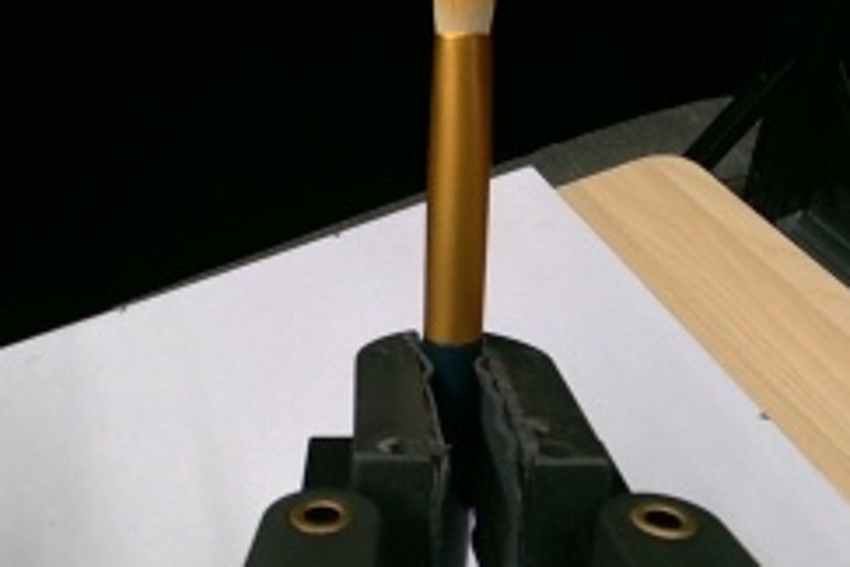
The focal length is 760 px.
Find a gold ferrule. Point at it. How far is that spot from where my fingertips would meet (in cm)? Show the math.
Where the fingertips would meet: pixel (430, 384), depth ≈ 11.2 cm
Gold ferrule: pixel (459, 162), depth ≈ 8.9 cm
Forward = object depth - fingertip depth = 8.9 - 11.2 = -2.3 cm
Right of the fingertips ≈ 0.2 cm
Down from the fingertips ≈ -2.7 cm
Distance = sqrt(forward^2 + right^2 + down^2) = sqrt((-2.3)^2 + 0.2^2 + (-2.7)^2) = 3.6 cm
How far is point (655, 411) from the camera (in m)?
0.33
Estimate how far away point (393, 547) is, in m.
0.08
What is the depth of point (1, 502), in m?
0.34
